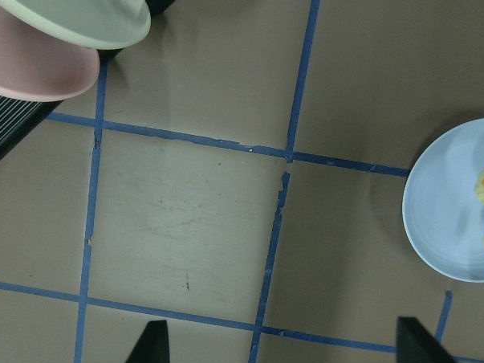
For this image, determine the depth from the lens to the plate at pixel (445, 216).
It's 0.471 m away.
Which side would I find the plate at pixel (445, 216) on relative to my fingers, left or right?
My answer: right.
